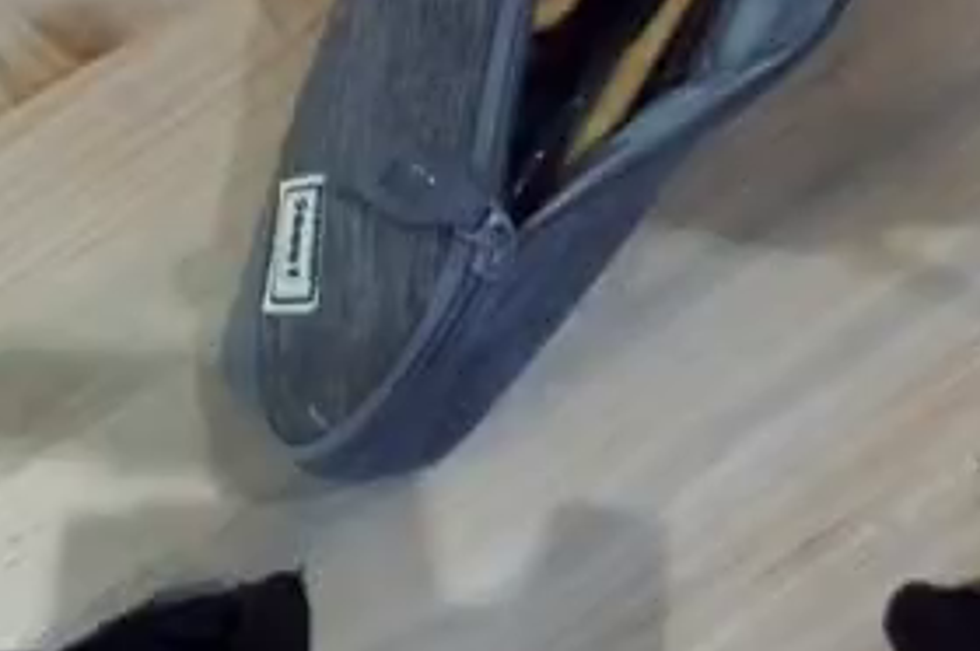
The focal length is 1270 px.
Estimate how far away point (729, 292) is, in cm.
41.3
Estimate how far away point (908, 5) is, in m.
0.417
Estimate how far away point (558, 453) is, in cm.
40.8
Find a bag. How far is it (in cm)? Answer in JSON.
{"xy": [575, 12], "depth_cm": 36.6}
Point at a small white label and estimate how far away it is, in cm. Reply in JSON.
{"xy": [295, 278], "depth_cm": 34.6}
